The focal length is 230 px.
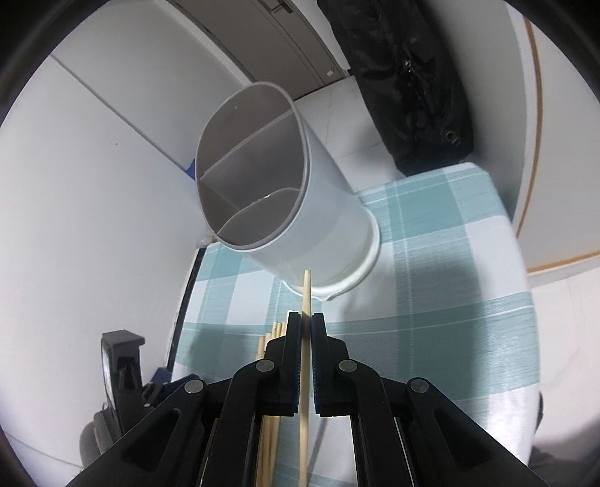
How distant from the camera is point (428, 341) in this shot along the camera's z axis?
14.9 cm

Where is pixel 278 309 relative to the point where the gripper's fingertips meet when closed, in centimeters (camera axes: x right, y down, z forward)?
(-3.2, 1.9, 11.6)

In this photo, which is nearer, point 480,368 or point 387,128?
point 480,368

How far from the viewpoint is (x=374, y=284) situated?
19.9 centimetres

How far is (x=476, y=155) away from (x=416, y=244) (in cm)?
27.4

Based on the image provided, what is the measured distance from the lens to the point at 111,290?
0.743 meters

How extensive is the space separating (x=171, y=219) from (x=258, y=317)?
43.34 inches

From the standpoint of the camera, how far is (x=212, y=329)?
0.948 feet

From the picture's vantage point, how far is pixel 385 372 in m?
0.155

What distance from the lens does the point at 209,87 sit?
139.5 cm

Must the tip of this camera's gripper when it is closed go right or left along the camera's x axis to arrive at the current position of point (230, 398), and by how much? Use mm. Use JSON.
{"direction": "left", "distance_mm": 23}

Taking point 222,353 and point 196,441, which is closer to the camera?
point 196,441

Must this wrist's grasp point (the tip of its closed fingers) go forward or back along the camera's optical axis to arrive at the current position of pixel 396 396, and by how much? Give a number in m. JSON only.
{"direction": "back", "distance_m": 0.070}

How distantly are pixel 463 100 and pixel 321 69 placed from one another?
7.000 feet

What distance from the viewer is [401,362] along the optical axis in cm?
15.3

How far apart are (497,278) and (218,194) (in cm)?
24.4

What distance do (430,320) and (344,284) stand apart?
0.270ft

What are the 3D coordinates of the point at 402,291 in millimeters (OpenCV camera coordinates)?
(80, 27, 181)

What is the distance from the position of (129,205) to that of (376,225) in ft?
3.818

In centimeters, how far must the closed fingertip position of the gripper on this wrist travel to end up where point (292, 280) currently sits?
7.5

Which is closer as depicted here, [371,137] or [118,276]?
[118,276]

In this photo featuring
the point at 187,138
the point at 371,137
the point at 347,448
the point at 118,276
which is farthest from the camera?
the point at 187,138

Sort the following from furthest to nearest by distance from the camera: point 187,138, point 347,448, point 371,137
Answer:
point 187,138 → point 371,137 → point 347,448

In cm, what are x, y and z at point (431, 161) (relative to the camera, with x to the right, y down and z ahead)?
(19.8, -15.5, 30.5)

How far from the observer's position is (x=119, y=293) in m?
0.775

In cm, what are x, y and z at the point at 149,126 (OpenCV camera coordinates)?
(-93.3, -78.9, 95.7)

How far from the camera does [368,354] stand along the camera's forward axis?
0.559 ft
